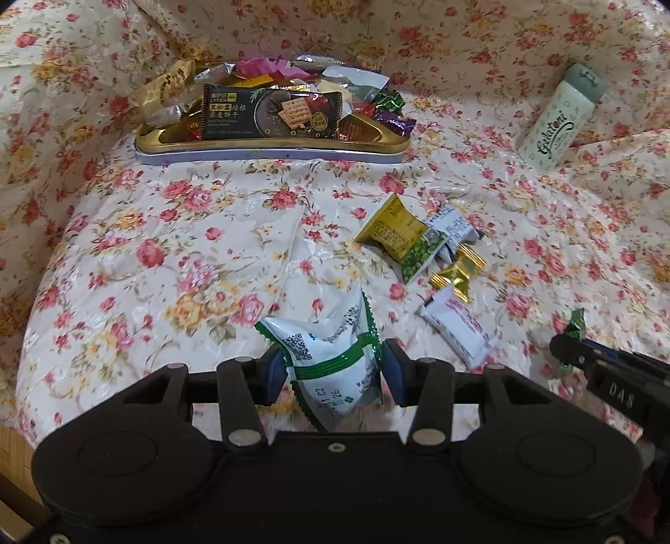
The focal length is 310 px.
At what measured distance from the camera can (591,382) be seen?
140 mm

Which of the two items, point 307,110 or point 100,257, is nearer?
point 100,257

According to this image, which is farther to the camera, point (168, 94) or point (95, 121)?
point (168, 94)

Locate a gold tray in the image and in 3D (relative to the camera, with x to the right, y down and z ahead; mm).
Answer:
(272, 144), at (-63, -122, 277)

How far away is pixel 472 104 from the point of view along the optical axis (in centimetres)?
41.2

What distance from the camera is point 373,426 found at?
18.9 cm

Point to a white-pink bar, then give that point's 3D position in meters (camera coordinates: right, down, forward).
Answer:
(459, 331), at (0.091, 0.044, 0.219)

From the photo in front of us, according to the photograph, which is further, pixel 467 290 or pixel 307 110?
pixel 307 110

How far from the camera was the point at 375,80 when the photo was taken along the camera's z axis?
0.312 metres

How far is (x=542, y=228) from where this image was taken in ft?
1.021

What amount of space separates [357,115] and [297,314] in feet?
0.705

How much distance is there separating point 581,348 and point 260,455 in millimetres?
222

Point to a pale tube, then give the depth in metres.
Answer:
[559, 119], 0.325 metres

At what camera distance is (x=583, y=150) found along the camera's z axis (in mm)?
363

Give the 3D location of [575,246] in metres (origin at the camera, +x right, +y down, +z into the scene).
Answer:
(0.295, -0.033, 0.305)

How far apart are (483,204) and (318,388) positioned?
280 millimetres

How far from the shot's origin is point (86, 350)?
17.7cm

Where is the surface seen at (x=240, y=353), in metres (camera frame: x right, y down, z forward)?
(-0.067, 0.056, 0.201)

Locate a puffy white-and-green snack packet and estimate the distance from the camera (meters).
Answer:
(331, 356), 0.130 meters

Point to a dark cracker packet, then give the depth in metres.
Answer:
[272,111], 0.270 metres

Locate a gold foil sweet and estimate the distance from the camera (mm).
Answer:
(459,272), 244 mm

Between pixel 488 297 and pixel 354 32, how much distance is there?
367 millimetres

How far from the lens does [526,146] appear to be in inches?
15.43
